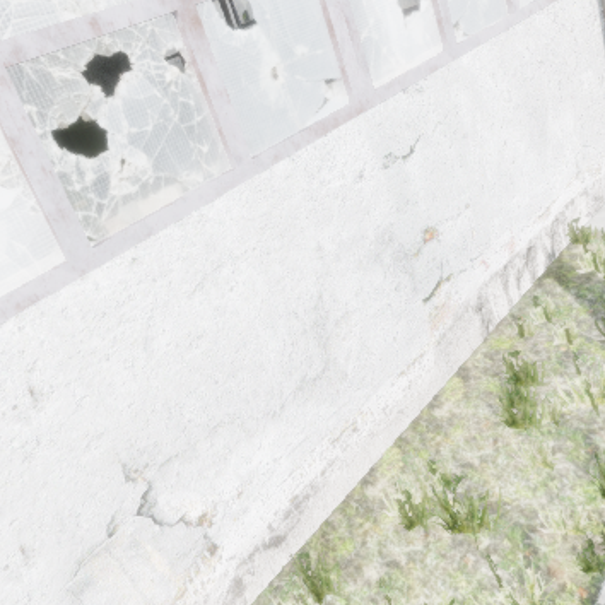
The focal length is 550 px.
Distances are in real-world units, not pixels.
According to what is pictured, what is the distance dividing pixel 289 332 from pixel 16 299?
77.1 inches

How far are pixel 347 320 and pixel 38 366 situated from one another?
2.43m

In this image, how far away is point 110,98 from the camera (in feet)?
67.3

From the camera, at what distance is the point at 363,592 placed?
4.07m

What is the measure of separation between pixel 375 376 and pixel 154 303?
2232 millimetres

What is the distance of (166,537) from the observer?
11.8 feet

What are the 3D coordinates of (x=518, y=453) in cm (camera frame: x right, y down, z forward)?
(157, 108, 458)

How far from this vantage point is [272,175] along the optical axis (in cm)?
376

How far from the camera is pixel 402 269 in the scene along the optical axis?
16.1 feet

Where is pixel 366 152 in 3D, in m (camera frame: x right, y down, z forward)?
(0.50, -1.23, 4.40)

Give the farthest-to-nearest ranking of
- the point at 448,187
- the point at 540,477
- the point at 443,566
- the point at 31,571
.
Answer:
the point at 448,187
the point at 540,477
the point at 443,566
the point at 31,571

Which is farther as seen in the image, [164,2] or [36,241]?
[36,241]

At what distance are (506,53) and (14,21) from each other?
1825 cm

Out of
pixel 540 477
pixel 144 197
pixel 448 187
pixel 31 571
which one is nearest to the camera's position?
pixel 31 571

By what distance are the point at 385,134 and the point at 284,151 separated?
110cm

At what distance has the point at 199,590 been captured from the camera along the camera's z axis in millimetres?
3850

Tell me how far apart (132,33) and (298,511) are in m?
11.2

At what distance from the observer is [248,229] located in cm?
368

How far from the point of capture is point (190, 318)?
3.47m

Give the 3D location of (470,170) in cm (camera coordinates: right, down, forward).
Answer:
(159, -132, 545)

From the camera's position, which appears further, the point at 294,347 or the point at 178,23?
the point at 294,347

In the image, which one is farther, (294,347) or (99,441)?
(294,347)

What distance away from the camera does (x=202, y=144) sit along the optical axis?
11209 mm
